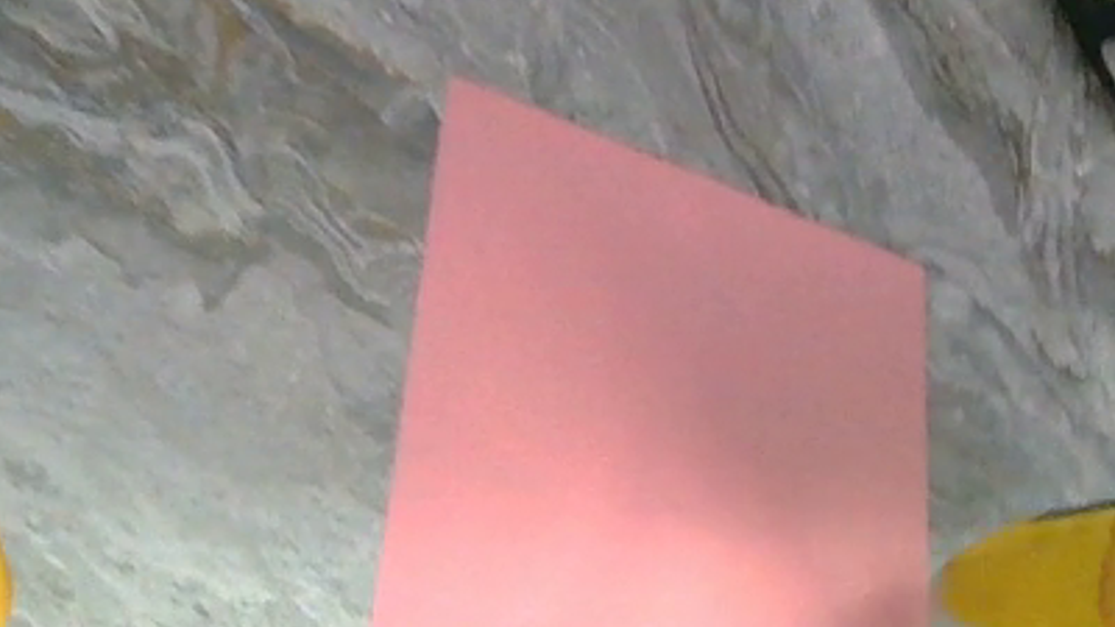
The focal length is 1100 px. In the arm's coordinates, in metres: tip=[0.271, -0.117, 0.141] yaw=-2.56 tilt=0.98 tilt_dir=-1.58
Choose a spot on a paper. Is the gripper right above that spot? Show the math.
Paper: at (650, 586)
Going straight down, the gripper lands at: (74, 537)
Offset right in the image ~ 0.139 m
Offset up in the image ~ -0.012 m
Image right, in the arm's axes = (cos(yaw), sin(yaw)) = (cos(-2.56), sin(-2.56)) = (-0.836, -0.549)
Image up, in the arm's axes = (-sin(yaw), cos(yaw)) = (0.549, -0.836)
Move = offset right * image right + offset up * image up = 0.139 * (-0.836, -0.549) + (-0.012) * (0.549, -0.836) = (-0.123, -0.066) m
Goal = tip + move = (0.271, -0.117) + (-0.123, -0.066) = (0.148, -0.183) m
Length of the move = sqrt((-0.123)**2 + (-0.066)**2) = 0.140 m
Lined up (within 0.02 m)? 0.140 >= 0.02, so no
